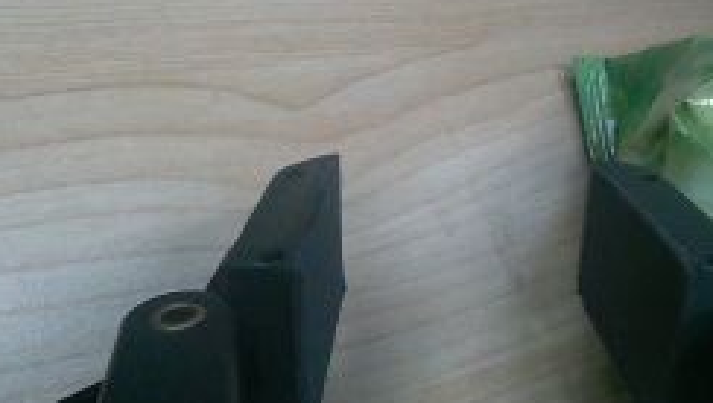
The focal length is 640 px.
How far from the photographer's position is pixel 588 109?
0.170 metres

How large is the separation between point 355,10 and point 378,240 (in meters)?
0.072

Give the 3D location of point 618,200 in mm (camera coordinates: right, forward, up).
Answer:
(38, 89, 0)

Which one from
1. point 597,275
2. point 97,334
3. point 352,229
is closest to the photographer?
point 597,275

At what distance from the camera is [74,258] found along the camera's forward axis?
0.127 meters

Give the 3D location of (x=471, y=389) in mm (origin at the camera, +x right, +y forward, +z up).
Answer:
(24, 128, -38)

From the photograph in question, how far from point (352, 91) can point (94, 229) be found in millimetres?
69

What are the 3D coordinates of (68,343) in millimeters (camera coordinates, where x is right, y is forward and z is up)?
(-51, 119, -25)

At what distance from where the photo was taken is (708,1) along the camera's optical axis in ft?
0.713

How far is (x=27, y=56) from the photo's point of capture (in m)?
0.148

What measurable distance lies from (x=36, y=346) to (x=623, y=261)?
10.1 cm

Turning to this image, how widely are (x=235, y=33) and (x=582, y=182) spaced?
0.098 m

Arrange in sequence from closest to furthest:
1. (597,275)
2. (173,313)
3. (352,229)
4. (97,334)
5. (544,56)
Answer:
1. (173,313)
2. (597,275)
3. (97,334)
4. (352,229)
5. (544,56)

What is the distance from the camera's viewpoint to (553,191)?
0.520 feet

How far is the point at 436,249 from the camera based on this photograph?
143 millimetres

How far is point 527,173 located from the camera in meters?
0.160

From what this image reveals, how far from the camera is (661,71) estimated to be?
14.5 cm

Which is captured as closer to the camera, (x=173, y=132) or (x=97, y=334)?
(x=97, y=334)

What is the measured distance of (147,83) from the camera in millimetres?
151

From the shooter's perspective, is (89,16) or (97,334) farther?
(89,16)

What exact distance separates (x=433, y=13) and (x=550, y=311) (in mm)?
93

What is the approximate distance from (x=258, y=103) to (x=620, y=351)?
100 mm

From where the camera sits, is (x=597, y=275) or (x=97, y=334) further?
(x=97, y=334)
